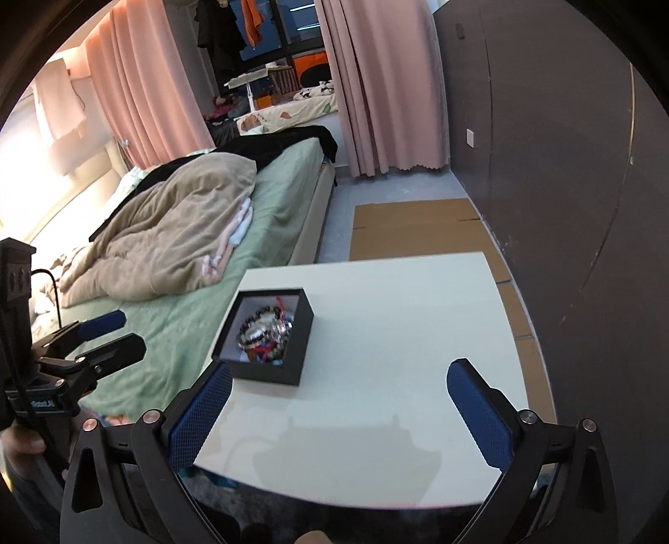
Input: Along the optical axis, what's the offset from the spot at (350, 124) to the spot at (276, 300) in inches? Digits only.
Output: -40.3
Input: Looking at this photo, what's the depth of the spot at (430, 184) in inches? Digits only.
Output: 59.0
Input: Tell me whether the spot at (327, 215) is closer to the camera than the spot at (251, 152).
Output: no
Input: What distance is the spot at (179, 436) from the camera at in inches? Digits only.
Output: 2.3
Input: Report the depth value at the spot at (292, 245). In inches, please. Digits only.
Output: 31.2
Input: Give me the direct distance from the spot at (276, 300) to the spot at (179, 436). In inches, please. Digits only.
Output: 12.1
